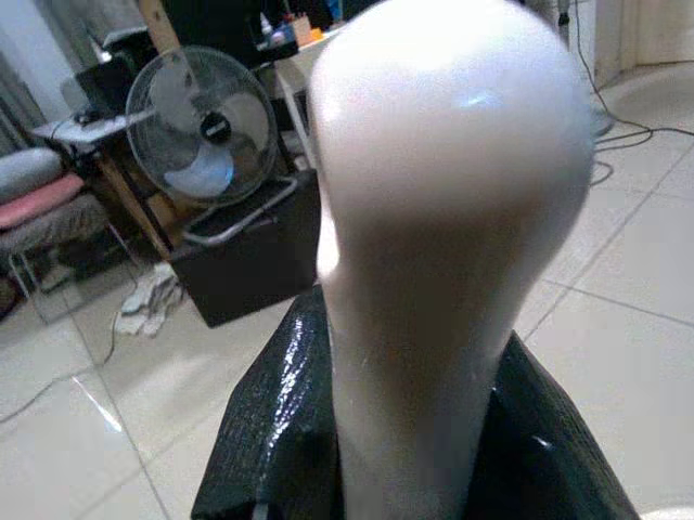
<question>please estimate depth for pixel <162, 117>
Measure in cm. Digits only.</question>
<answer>111.9</answer>
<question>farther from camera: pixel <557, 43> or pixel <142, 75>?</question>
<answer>pixel <142, 75></answer>
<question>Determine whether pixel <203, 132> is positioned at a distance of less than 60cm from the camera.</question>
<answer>No</answer>
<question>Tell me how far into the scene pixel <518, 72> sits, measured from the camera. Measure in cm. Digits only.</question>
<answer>5.6</answer>
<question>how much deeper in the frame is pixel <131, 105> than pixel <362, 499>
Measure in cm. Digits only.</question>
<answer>101.5</answer>
